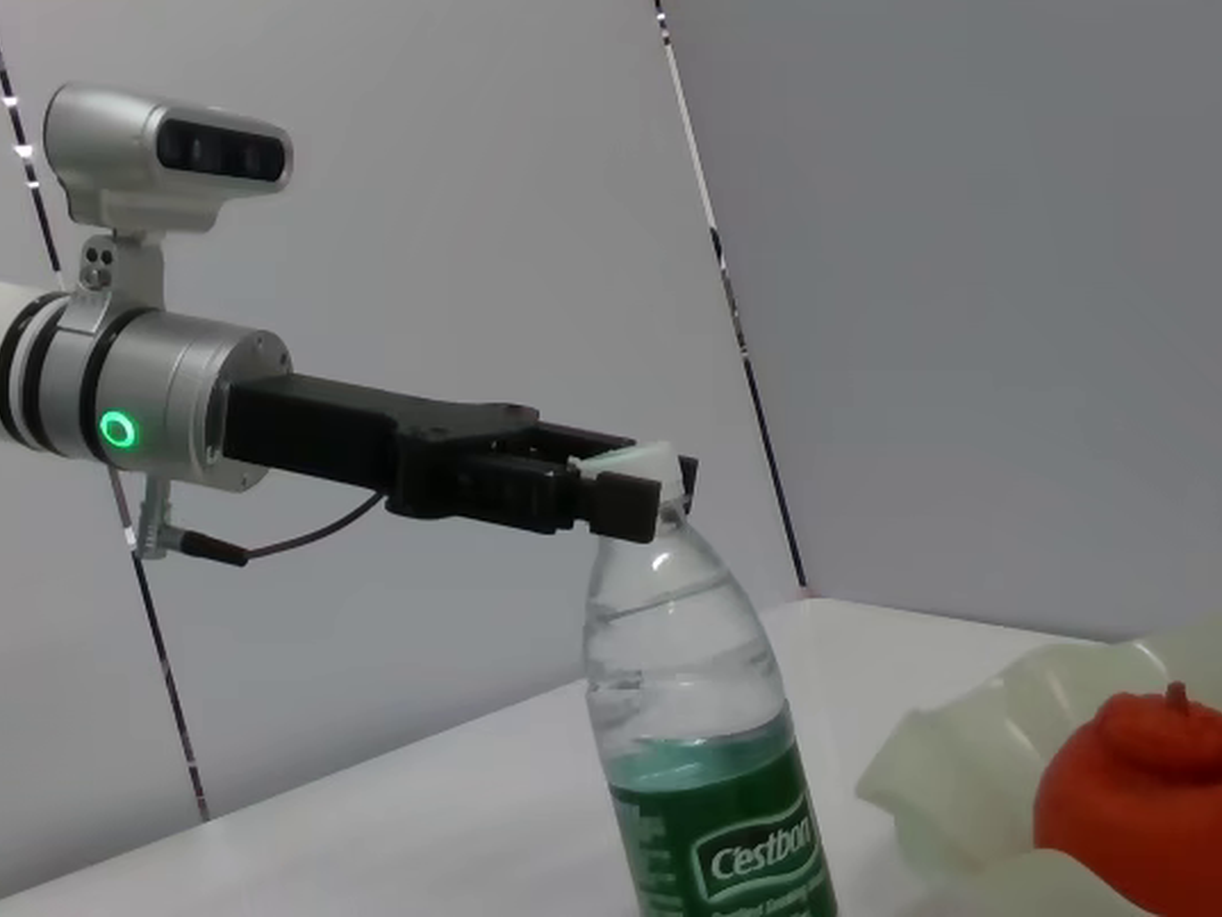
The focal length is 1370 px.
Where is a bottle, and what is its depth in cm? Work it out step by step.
Pixel: (683, 683)
Edge pixels: (593, 716), (776, 670)
Apparent size = sqrt((776 - 593)**2 + (716 - 670)**2) = 189 px
Physical size ~ 5.8 cm
Distance = focal length * physical size / apparent size = 1370 * 5.8 / 189 = 42.0 cm
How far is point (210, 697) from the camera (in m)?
0.81
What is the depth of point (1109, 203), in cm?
63.2
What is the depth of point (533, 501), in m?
0.42
